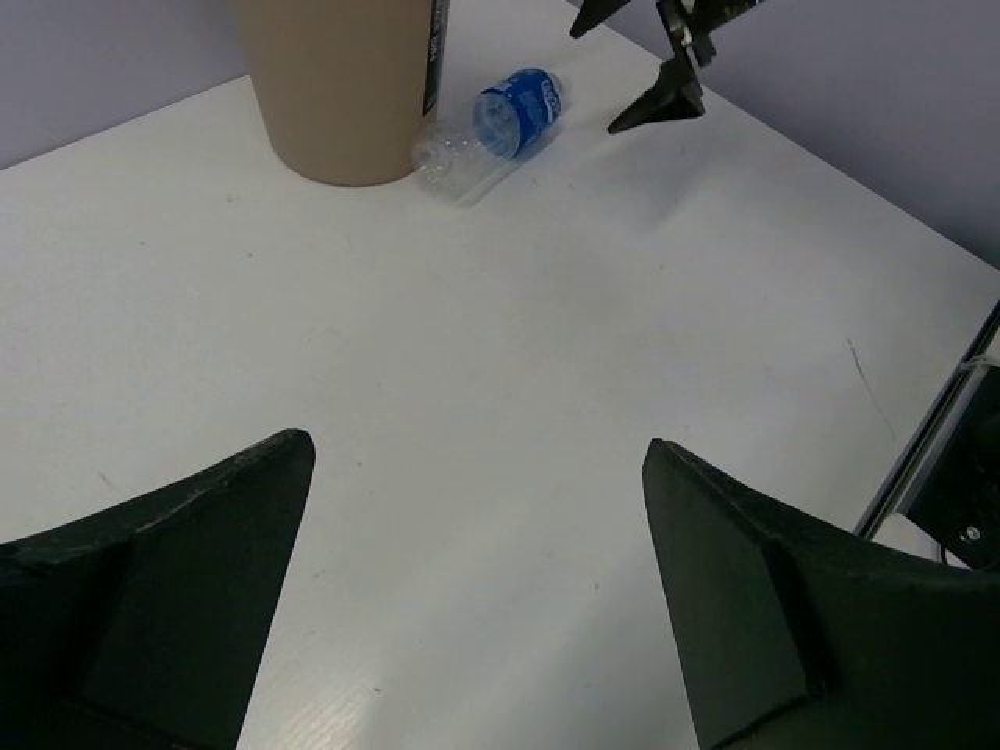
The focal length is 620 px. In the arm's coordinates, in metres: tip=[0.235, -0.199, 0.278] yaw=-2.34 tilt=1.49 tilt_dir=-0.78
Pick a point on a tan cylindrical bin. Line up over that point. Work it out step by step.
Tan cylindrical bin: at (346, 71)
Spot straight below the gripper: (434, 656)
Offset right in the picture ~ -0.099 m
Offset up in the picture ~ 0.379 m
Picture right, in the arm's axes = (cos(yaw), sin(yaw)) = (cos(-2.34), sin(-2.34)) = (-0.696, -0.718)
Picture up, in the arm's axes = (-sin(yaw), cos(yaw)) = (0.718, -0.696)
Move = offset right * picture right + offset up * picture up = -0.099 * (-0.696, -0.718) + 0.379 * (0.718, -0.696) = (0.341, -0.193) m
New position = tip + move = (0.235, -0.199) + (0.341, -0.193) = (0.576, -0.392) m
Distance to move = sqrt(0.341**2 + (-0.193)**2) = 0.392 m
Lined up to begin with (within 0.02 m)? 0.392 >= 0.02, so no
